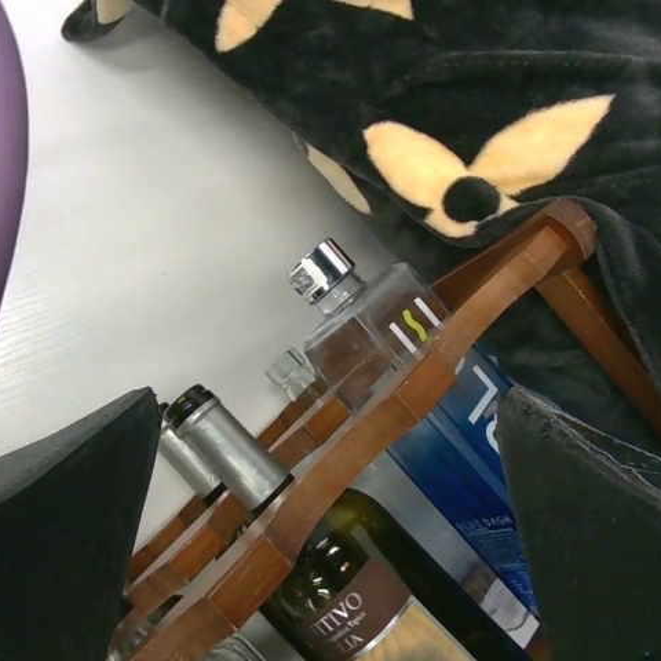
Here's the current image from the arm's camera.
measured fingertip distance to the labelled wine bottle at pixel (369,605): 0.171m.
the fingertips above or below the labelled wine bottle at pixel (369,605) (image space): Above.
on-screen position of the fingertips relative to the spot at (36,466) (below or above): Above.
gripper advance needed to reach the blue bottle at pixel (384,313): 0.120m.
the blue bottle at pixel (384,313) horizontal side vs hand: Right.
